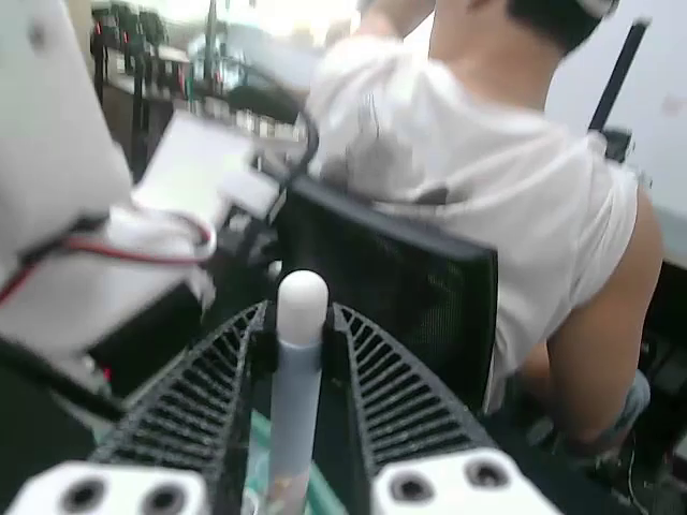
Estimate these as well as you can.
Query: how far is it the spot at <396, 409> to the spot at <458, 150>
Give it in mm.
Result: 418 mm.
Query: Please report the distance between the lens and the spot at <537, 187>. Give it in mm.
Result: 437 mm.
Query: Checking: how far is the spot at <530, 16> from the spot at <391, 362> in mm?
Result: 471 mm.
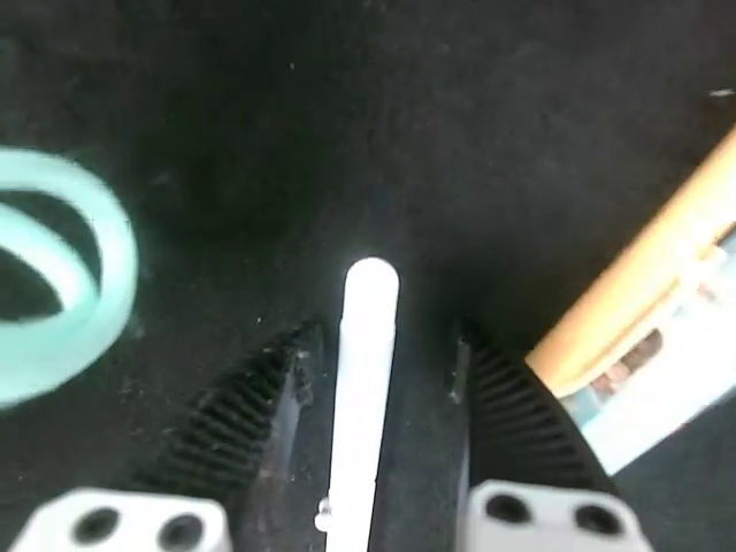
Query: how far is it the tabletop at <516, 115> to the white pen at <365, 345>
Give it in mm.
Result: 62 mm.
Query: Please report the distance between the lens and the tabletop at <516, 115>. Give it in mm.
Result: 100 mm.
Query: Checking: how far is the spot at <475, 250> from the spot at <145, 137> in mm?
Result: 73 mm.
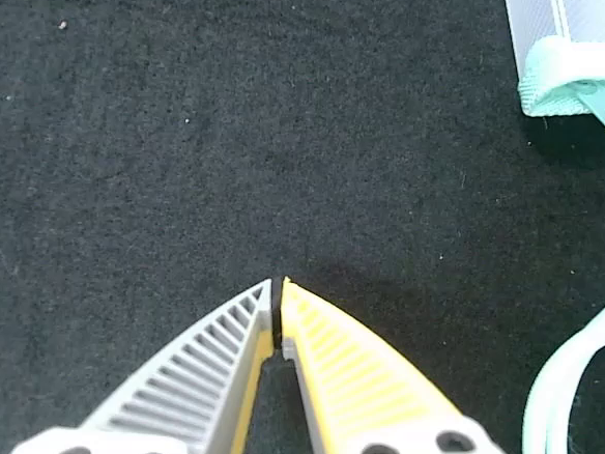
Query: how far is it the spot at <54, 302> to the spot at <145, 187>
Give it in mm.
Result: 56 mm.
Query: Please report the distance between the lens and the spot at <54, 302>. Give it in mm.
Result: 185 mm.
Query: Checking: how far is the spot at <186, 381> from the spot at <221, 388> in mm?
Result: 8 mm.
